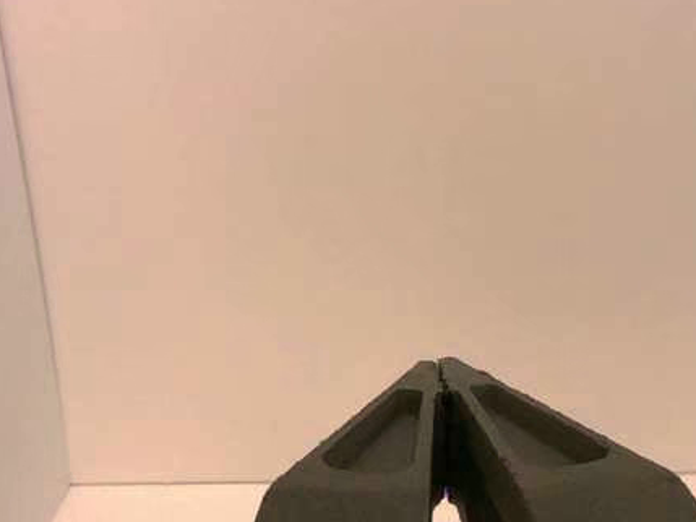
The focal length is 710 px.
Ranking pixel (60,320) and pixel (640,57) by depth, the farther comes out as pixel (60,320).
Ranking pixel (516,104) and pixel (604,381) by depth, the farther comes out as pixel (604,381).
The depth at pixel (674,420) is 60.3 centimeters.
The estimated depth of pixel (665,250) from the camera is 54.7 centimeters.
The actual distance between pixel (137,206) and pixel (674,420) is close to 48.9 centimeters.
